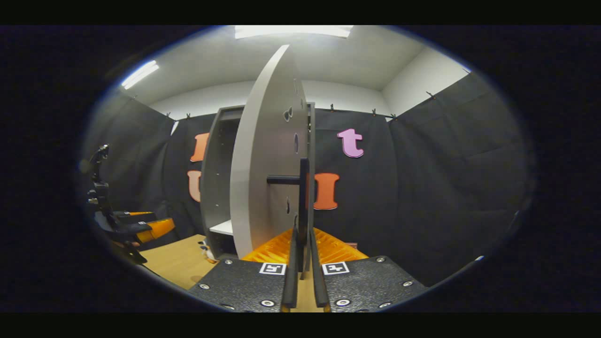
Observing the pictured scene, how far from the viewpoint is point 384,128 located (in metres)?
0.996

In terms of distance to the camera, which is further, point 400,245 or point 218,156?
point 400,245

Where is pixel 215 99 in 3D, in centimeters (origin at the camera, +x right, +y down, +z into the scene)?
(-122.0, -118.9, 164.0)

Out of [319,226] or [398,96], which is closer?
[319,226]

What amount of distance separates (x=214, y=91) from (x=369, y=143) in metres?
2.233

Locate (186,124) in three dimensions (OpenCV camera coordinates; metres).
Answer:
(-1.057, -0.507, 1.006)

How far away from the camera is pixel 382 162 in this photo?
95.6 centimetres

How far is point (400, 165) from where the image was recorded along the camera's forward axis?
94.0 cm

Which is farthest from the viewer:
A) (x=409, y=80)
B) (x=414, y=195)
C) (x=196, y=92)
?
(x=196, y=92)

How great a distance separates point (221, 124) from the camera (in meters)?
0.582

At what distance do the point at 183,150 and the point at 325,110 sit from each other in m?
1.237

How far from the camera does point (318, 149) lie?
988 millimetres

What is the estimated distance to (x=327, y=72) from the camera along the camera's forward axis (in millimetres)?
1671

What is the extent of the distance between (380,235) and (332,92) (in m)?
2.060

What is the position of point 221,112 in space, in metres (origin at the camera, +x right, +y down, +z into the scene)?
(-0.359, -0.308, 0.555)

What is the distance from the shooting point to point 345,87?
185.6 cm

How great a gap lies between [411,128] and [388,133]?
196mm

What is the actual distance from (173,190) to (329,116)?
4.761 feet

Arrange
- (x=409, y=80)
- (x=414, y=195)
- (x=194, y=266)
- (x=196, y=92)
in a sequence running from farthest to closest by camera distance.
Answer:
(x=196, y=92) → (x=409, y=80) → (x=414, y=195) → (x=194, y=266)

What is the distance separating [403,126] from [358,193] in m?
0.695

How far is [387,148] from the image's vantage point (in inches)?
38.13

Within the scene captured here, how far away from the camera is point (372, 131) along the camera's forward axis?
1.001 metres
